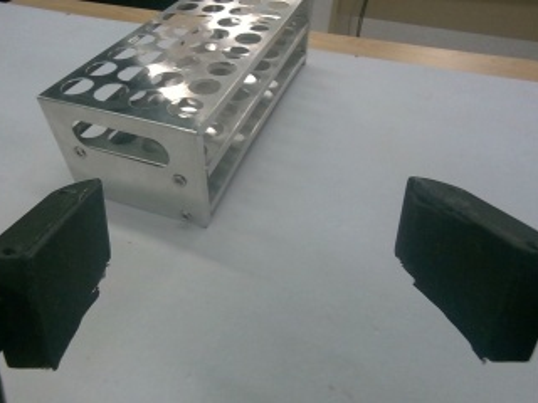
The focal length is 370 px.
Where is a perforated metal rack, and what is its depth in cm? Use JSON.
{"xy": [158, 111], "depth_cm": 19.1}
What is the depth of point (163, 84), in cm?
21.1
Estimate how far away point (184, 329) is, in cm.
18.3
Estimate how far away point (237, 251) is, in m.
0.217
